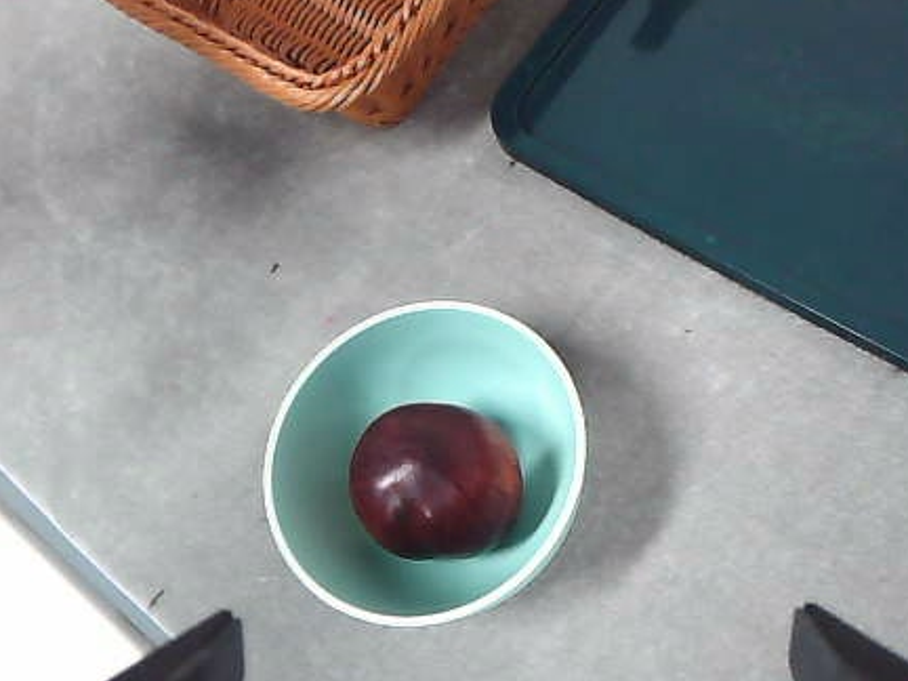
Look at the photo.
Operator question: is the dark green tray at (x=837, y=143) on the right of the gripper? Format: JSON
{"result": true}
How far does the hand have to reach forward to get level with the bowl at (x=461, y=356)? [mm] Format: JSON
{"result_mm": 255}
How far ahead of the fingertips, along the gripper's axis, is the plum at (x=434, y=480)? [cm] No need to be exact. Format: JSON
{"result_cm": 19}
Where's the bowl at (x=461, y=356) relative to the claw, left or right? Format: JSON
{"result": "left"}
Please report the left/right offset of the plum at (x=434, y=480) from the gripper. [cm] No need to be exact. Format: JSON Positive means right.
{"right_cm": -3}
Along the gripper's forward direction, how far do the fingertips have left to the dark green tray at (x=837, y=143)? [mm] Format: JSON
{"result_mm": 300}
